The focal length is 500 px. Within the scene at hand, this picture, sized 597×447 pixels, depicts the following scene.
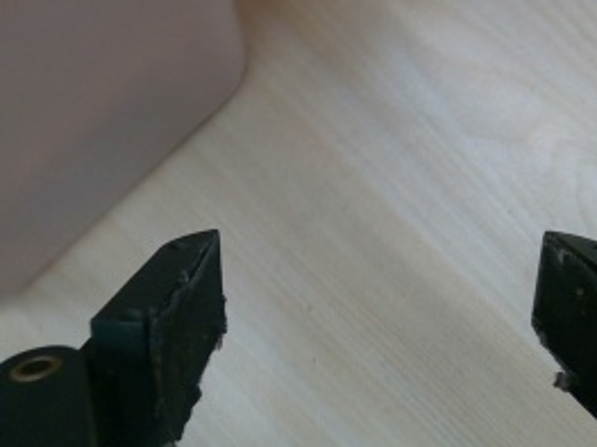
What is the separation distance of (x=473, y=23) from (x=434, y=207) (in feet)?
0.259

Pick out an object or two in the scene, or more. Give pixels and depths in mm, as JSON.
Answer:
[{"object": "pink wall", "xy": [26, 130], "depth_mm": 122}]

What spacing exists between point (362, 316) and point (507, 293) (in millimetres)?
59

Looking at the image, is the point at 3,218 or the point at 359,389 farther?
the point at 359,389

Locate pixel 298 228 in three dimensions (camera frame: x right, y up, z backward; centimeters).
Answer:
(0.0, -0.2, -19.6)

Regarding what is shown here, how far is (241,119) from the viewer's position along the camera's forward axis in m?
0.200

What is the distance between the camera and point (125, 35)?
121 mm

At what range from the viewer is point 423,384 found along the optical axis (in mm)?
190

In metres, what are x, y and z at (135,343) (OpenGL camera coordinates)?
(-0.022, -0.016, -0.068)

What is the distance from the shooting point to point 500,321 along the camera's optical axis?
191 mm

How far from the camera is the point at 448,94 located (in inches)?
7.83

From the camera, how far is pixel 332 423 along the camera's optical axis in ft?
0.622

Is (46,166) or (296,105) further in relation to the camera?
(296,105)

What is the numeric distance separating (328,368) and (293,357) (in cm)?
1.4

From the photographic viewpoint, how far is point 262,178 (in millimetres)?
198

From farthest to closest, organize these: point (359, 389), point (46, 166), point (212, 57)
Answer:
point (359, 389), point (212, 57), point (46, 166)

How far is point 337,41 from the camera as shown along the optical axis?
202 millimetres

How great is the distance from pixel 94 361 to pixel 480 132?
17.3 cm
